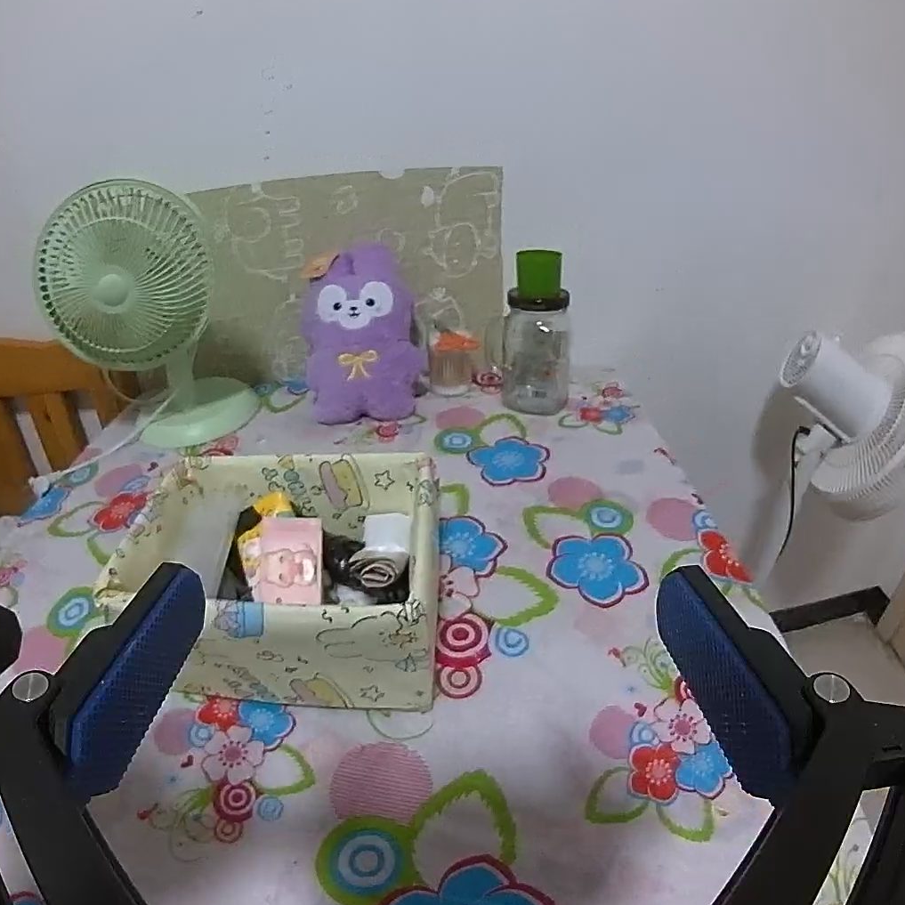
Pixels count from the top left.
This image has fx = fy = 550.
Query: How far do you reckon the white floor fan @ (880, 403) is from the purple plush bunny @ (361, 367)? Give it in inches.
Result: 27.2 inches or so.
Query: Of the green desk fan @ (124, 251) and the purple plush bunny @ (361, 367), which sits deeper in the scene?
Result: The purple plush bunny is the farther one.
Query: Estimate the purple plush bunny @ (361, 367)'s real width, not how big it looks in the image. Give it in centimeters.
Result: Close to 12.5 centimeters.
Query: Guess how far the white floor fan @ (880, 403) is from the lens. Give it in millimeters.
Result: Maybe 557 millimeters.
